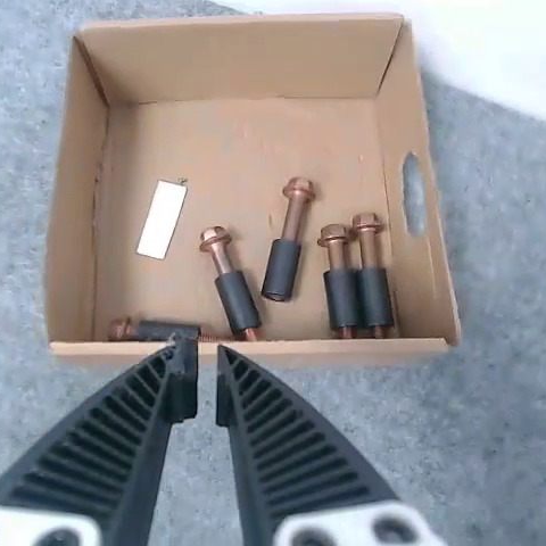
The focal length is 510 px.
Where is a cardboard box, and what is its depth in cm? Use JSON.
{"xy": [233, 105], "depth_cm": 34.6}
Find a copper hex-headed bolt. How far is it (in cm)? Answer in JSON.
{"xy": [334, 238], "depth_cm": 31.0}
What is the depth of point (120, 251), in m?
0.317
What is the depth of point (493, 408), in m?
0.291
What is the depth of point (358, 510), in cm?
7.7
